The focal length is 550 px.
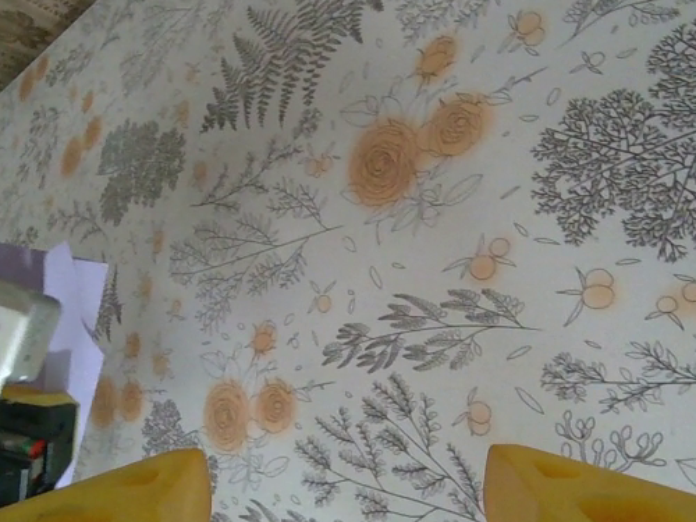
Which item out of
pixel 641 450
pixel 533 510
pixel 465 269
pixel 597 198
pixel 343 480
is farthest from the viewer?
pixel 343 480

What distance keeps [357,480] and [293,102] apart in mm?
213

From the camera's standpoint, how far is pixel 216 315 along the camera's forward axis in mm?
339

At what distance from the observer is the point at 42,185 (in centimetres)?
54.4

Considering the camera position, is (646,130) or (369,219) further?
(369,219)

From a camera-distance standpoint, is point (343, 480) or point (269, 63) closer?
point (343, 480)

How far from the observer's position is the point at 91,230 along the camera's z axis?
1.515 feet

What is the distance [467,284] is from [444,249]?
0.77 inches

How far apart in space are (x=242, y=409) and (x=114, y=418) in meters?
0.14

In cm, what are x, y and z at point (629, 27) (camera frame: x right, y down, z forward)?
(10.8, -9.0, 20.9)

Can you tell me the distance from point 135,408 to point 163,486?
339 mm

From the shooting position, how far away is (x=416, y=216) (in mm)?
257

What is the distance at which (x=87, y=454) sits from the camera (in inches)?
16.28

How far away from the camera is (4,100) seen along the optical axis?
0.66m

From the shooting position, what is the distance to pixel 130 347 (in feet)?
1.30

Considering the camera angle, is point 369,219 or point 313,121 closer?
point 369,219

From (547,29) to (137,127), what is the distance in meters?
0.33

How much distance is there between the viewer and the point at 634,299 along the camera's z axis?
0.637 feet

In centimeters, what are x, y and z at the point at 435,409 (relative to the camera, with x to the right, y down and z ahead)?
(3.8, 6.5, 23.7)

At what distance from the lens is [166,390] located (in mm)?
360

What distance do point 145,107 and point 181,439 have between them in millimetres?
259

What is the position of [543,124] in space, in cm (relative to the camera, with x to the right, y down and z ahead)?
(8.1, -5.6, 22.5)

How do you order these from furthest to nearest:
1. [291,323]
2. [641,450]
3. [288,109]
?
[288,109]
[291,323]
[641,450]
